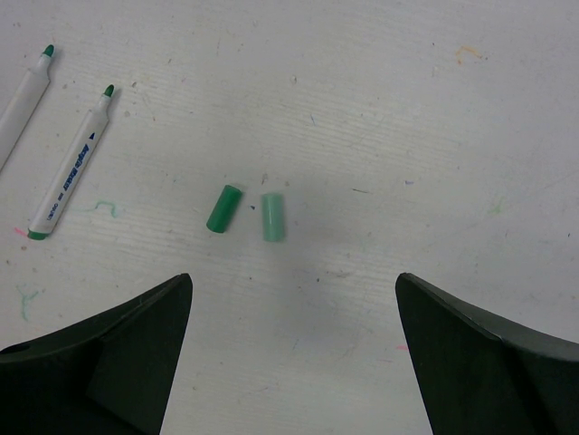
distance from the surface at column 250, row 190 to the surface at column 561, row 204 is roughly 0.209m
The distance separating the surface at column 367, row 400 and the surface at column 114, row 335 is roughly 0.222m.
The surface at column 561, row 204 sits 0.237m from the camera.
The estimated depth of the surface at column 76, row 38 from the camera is 0.218m.
